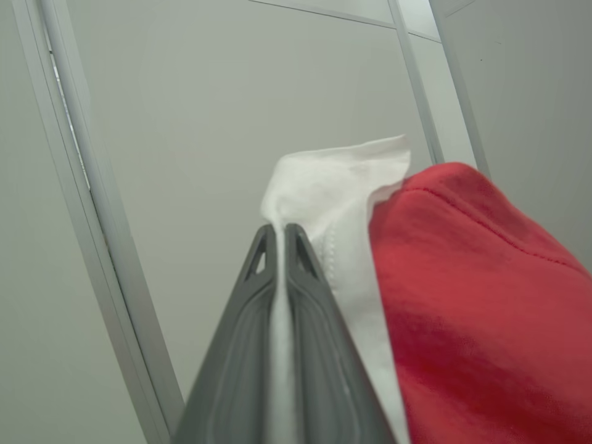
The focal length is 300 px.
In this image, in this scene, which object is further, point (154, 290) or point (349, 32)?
point (349, 32)

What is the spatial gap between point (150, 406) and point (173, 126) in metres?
0.40

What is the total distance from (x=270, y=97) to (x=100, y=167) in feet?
1.05

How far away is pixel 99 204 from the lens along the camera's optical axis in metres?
0.39

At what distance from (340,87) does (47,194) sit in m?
0.59

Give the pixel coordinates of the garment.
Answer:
(480, 309)

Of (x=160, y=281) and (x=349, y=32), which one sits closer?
(x=160, y=281)

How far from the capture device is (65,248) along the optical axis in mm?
370

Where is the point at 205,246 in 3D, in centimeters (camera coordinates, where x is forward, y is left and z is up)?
(47.0, 14.3, -4.0)

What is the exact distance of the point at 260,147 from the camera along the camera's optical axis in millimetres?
548

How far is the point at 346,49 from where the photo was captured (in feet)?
2.30

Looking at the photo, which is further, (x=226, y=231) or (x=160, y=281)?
(x=226, y=231)

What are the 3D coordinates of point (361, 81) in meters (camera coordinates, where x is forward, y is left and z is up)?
(0.723, -0.156, 0.340)

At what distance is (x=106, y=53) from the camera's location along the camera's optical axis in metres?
0.41

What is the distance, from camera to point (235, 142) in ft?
1.70

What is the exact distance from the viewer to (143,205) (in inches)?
16.80

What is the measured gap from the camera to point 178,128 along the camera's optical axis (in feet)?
1.52

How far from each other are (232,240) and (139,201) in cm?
15.1
